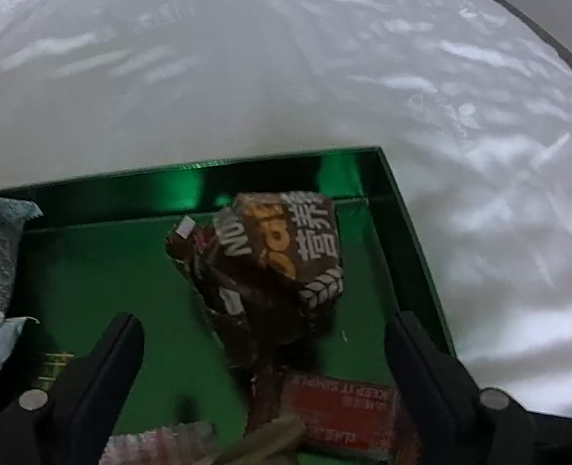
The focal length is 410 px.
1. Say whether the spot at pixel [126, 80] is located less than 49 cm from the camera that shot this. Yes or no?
yes
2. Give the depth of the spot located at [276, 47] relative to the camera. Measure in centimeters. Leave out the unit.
29.4
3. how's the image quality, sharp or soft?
soft and a bit blurry
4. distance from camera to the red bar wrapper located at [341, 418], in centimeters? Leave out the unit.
11.8
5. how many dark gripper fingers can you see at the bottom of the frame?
There are two.
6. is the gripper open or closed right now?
It's open, with the fingers well apart.
